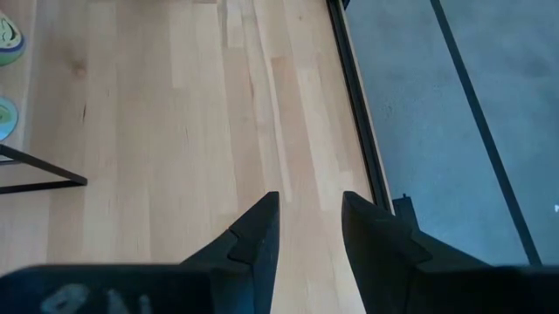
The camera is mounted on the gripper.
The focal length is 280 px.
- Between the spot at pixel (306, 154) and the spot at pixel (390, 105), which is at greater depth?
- the spot at pixel (390, 105)
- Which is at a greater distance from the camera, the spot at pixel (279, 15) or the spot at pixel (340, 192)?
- the spot at pixel (279, 15)
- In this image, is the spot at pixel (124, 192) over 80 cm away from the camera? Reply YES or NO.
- NO
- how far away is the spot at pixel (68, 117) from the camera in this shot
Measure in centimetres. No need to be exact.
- 47 cm
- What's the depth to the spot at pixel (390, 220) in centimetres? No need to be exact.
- 8 cm
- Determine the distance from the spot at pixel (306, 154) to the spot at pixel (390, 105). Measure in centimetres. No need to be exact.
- 121 cm
